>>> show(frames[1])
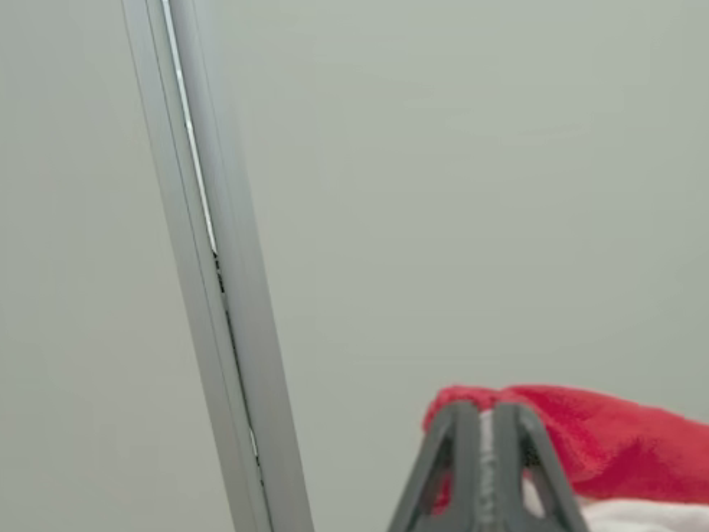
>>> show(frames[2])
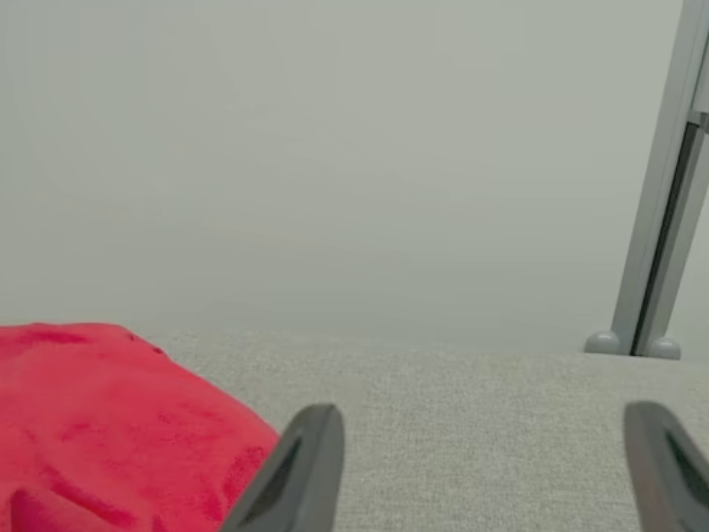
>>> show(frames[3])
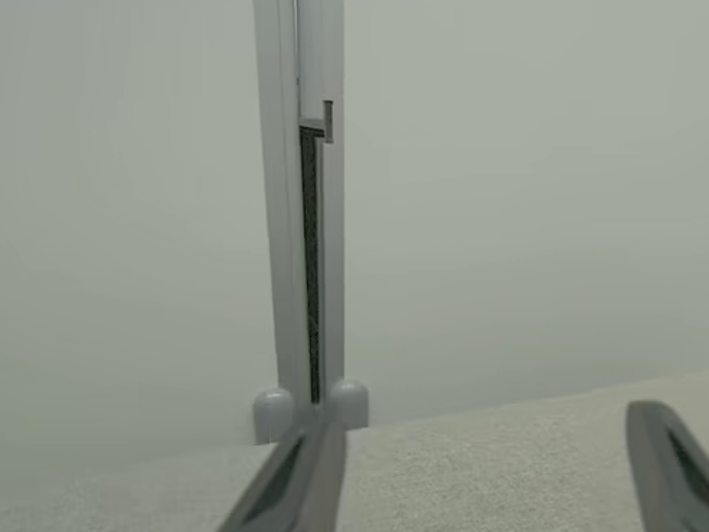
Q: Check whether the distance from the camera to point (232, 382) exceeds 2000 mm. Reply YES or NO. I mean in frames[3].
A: NO
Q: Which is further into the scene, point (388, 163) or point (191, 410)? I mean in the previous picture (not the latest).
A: point (388, 163)
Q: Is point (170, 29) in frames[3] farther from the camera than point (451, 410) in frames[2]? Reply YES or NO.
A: YES
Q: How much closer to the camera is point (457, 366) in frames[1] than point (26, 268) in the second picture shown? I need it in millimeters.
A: 111 mm
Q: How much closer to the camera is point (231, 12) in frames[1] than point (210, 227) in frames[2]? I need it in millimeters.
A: 144 mm
